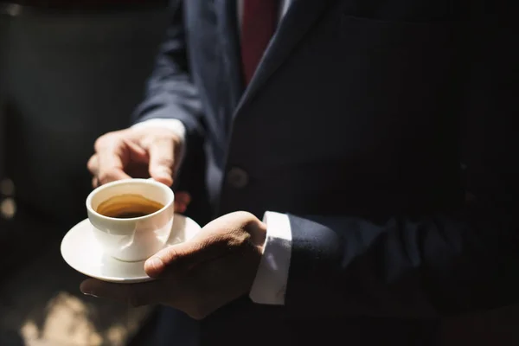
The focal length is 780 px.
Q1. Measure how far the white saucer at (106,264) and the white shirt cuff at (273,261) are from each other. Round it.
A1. Best guess: 0.16 m.

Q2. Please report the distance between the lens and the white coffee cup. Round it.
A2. It's about 0.74 m away.

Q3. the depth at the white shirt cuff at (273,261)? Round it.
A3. Roughly 0.77 m.

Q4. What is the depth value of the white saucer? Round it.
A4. 0.75 m from the camera.

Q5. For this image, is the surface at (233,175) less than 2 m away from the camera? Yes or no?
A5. Yes.

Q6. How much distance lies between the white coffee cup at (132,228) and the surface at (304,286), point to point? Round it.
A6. 0.18 m or so.

